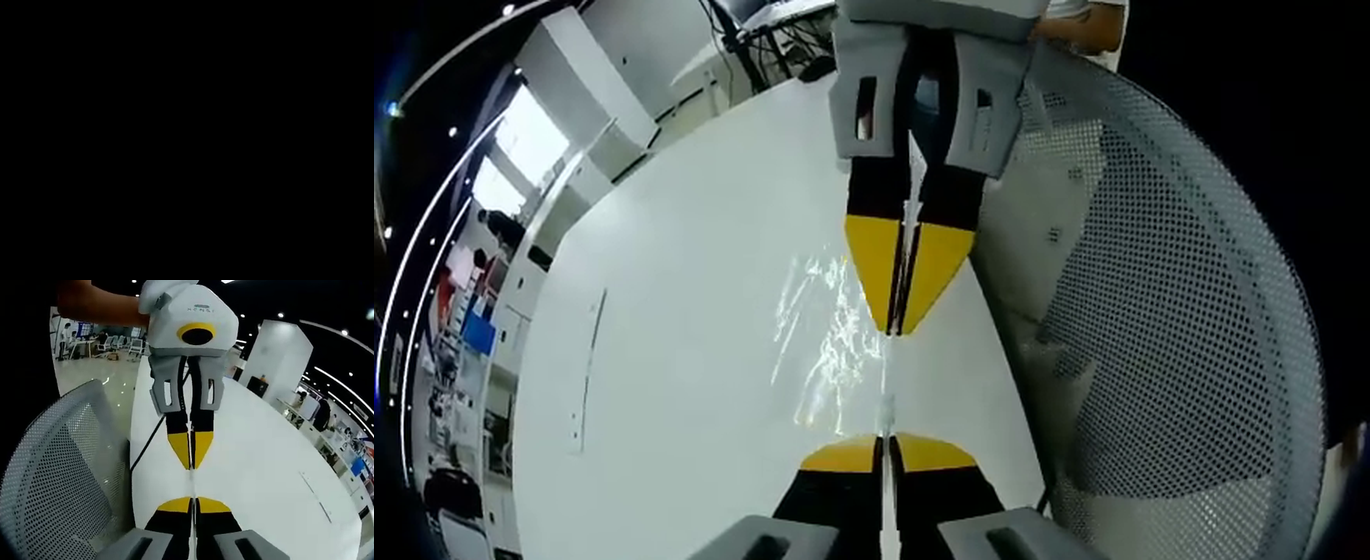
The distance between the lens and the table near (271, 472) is 14 in.
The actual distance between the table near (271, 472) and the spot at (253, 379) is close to 100 in.
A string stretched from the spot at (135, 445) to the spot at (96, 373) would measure 137 in.
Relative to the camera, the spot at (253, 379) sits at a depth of 96 in.
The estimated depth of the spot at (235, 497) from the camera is 10 in.
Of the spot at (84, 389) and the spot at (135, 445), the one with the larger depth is the spot at (135, 445).
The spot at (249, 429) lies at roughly 22 in from the camera.
